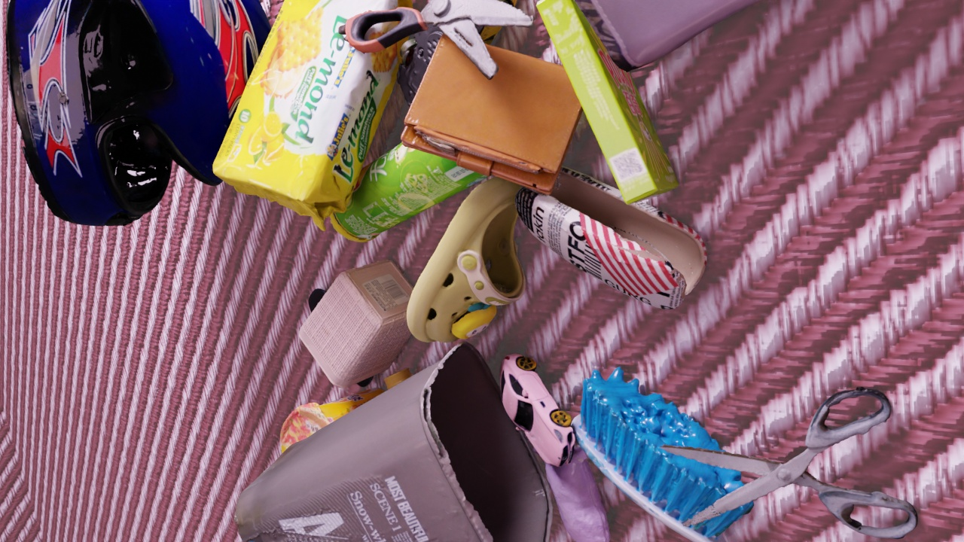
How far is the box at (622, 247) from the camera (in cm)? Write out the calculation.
Edges: (520, 189), (694, 287)
Actual span parallel to the image plane ≈ 16.3 cm
Apparent span = √((694 − 520)² + (287 − 189)²) = 200 px
Focal length ≈ 690 px
Distance = focal length × actual span ÷ apparent span = 690 × 16.3 ÷ 200 = 56.2 cm
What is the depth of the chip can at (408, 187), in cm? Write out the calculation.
Edges: (333, 226), (454, 162)
Actual span parallel to the image plane ≈ 13.3 cm
Apparent span = √((454 − 333)² + (226 − 162)²) = 137 px
Distance = focal length × actual span ÷ apparent span = 690 × 13.3 ÷ 137 = 67.0 cm
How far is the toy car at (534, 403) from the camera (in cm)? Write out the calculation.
Edges: (502, 360), (570, 461)
Actual span parallel to the image plane ≈ 11.3 cm
Apparent span = √((570 − 502)² + (461 − 360)²) = 122 px
Distance = focal length × actual span ÷ apparent span = 690 × 11.3 ÷ 122 = 63.9 cm
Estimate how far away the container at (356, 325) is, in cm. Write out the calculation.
Edges: (311, 355), (412, 287)
Actual span parallel to the image plane ≈ 13.4 cm
Apparent span = √((412 − 311)² + (355 − 287)²) = 122 px
Distance = focal length × actual span ÷ apparent span = 690 × 13.4 ÷ 122 = 75.8 cm
